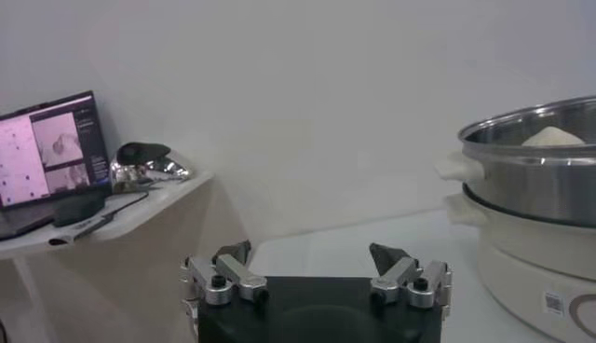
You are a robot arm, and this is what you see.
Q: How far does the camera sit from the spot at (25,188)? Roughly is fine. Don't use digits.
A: Seventy-eight centimetres
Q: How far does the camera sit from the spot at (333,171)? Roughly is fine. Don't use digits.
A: Seventy-three centimetres
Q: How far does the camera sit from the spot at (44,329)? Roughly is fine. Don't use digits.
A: Ninety-seven centimetres
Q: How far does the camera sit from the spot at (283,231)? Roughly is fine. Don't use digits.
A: Seventy-eight centimetres
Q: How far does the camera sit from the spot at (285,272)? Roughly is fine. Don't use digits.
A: Sixty-two centimetres
